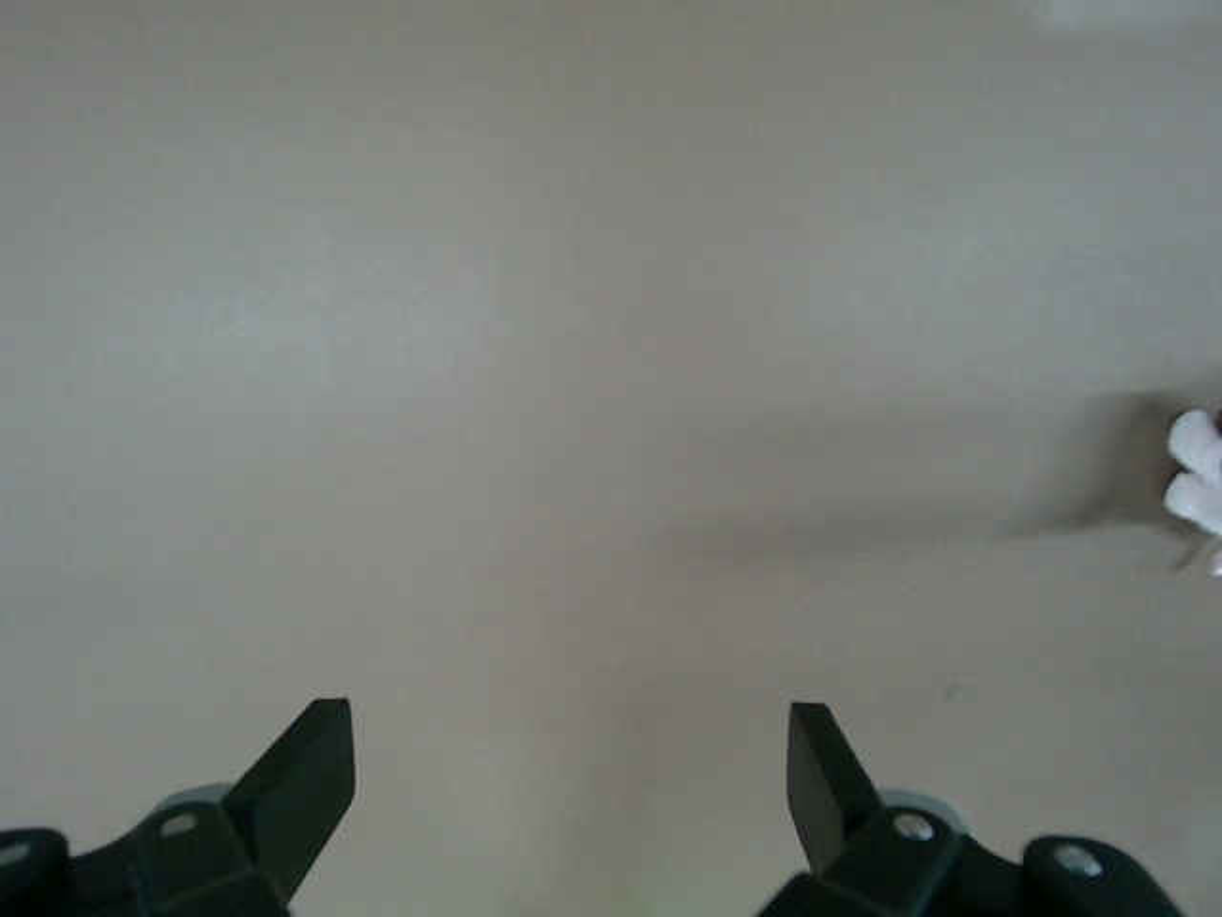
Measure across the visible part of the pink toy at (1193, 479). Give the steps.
Real size ≈ 9.4 cm
Opposite edges: (1193, 411), (1193, 522)
Apparent size = 522 − 411 = 111 px
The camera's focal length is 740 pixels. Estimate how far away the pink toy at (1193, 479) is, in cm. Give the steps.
Distance from the camera = focal length × real size ÷ apparent size = 740 × 9.4 ÷ 111 = 62.7 cm
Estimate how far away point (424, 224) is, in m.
0.591
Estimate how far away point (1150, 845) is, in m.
0.709
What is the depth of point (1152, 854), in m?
0.711
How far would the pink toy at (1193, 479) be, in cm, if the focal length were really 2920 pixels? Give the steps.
Distance from the camera = focal length × real size ÷ apparent size = 2920 × 9.4 ÷ 111 = 247.3 cm
